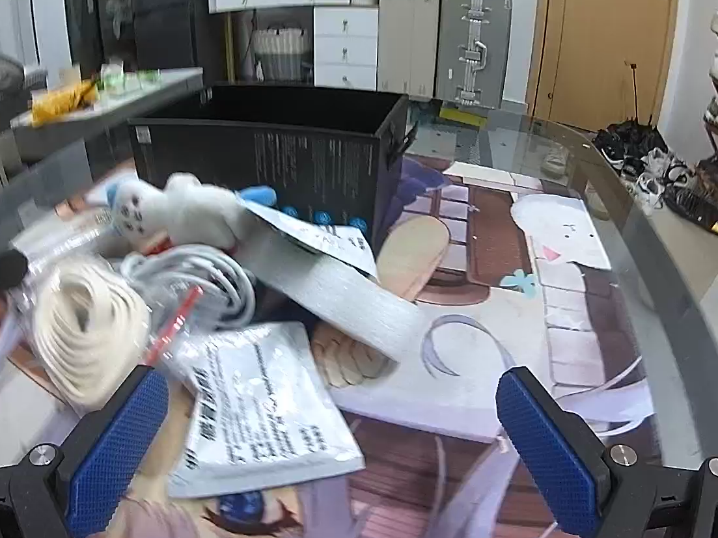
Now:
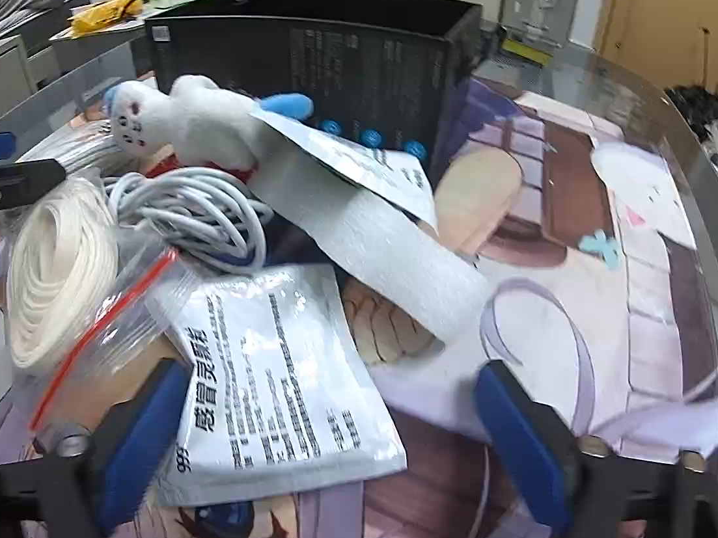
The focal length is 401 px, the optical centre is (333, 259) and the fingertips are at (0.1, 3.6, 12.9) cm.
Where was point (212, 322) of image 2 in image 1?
[211, 365]
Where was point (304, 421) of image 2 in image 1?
[282, 432]
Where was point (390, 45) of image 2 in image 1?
[333, 143]
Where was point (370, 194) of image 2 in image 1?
[329, 257]
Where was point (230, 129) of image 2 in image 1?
[218, 216]
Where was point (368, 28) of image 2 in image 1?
[315, 131]
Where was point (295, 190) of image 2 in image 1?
[272, 260]
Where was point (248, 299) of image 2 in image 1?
[238, 348]
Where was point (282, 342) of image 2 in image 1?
[264, 378]
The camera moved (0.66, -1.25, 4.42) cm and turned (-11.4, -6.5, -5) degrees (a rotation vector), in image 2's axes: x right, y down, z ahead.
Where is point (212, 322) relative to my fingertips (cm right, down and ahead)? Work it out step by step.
Match in image 1: (211, 365)
Lens distortion: small
Corrected for the turn = (211, 365) rotated by (11.4, 6.5, 5) degrees = (257, 273)
Shift in y = 273 − 322 = -49 px
Pixels from centre = 273 − 259 = 14 px
Depth = (focal length × move down − pixels from centre × move ahead) ÷ shift = (401 × (-1.25) − 14 × 4.42) ÷ (-49) = (-501.25 − 61.88) ÷ (-49) = -563.13 ÷ (-49) = 11.5 cm
Right of the camera ≈ -3.6 cm
Down from the camera ≈ 1.9 cm
Offset = (right, down, depth) − fingertips = (-3.6, 1.9, 11.5) − (0.1, 3.6, 12.9) = (-3.7, -1.7, -1.4) cm
Between the fingers? no
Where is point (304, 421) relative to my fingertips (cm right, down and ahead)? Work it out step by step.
Match in image 1: (282, 432)
Lens distortion: small
Corrected for the turn = (282, 432) rotated by (11.4, 6.5, 5) degrees = (319, 340)
Shift in y = 340 − 421 = -81 px
Pixels from centre = 340 − 259 = 81 px
Depth = (focal length × move down − pixels from centre × move ahead) ÷ shift = (401 × (-1.25) − 81 × 4.42) ÷ (-81) = (-501.25 − 358.02) ÷ (-81) = -859.27 ÷ (-81) = 10.6 cm
Right of the camera ≈ -0.8 cm
Down from the camera ≈ 4.5 cm
Offset = (right, down, depth) − fingertips = (-0.8, 4.5, 10.6) − (0.1, 3.6, 12.9) = (-0.9, 0.9, -2.3) cm
Between the fingers? yes
